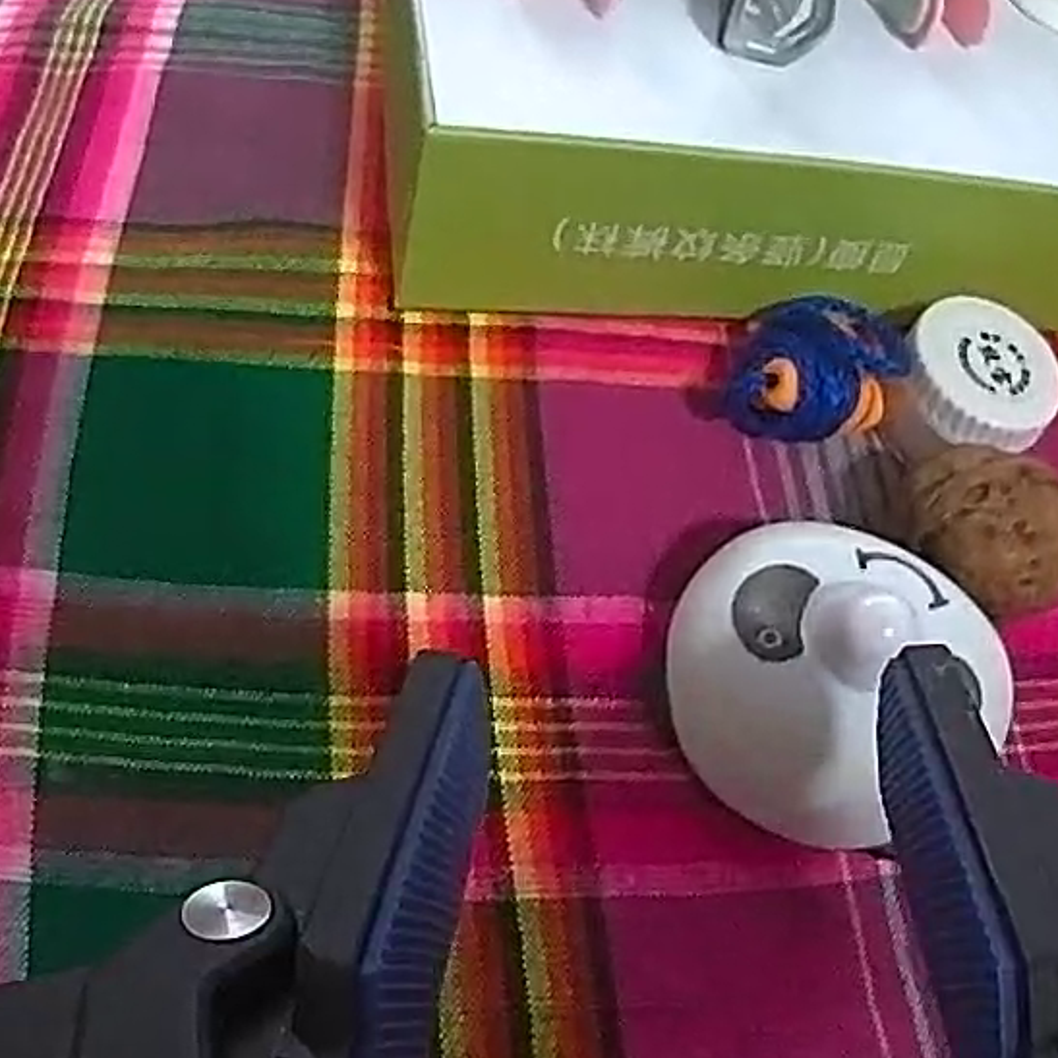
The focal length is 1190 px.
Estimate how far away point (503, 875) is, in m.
0.131
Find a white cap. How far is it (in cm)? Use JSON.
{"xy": [987, 370], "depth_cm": 18.1}
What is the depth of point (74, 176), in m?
0.179
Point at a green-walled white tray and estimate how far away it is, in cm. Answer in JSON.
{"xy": [877, 225], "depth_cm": 18.2}
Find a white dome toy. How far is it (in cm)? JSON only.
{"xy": [828, 679], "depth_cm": 13.9}
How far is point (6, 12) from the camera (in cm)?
20.0
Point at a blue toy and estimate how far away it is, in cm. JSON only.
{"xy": [809, 380], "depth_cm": 17.2}
